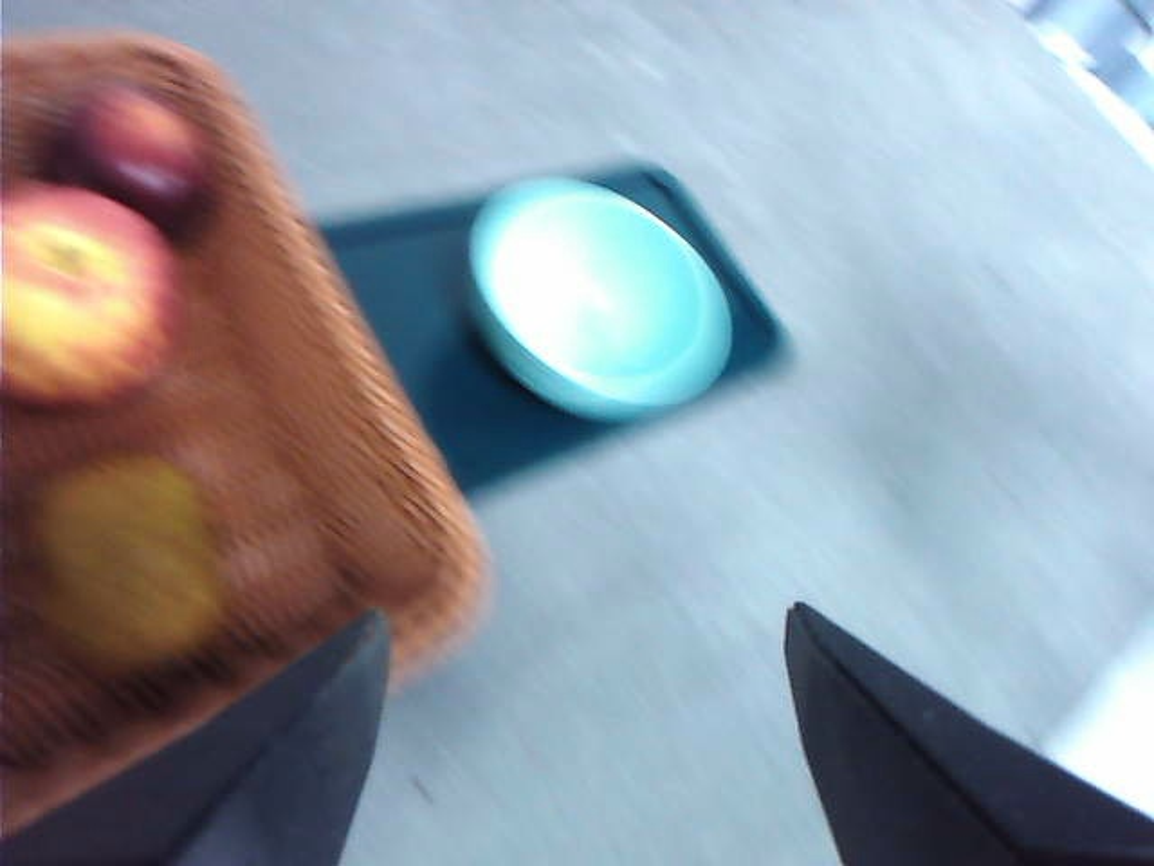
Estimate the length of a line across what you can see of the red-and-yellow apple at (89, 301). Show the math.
Physical size ≈ 7.3 cm
Opposite edges: (89, 192), (89, 403)
Size in pixels = 403 - 192 = 211 px
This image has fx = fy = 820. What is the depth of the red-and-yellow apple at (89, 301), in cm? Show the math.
Depth = focal length * physical size / size in pixels = 820 * 7.3 / 211 = 28.4 cm
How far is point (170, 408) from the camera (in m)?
0.33
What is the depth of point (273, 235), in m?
0.33
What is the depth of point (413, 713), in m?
0.32
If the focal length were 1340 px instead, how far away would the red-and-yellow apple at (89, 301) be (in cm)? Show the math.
Depth = focal length * physical size / size in pixels = 1340 * 7.3 / 211 = 46.4 cm
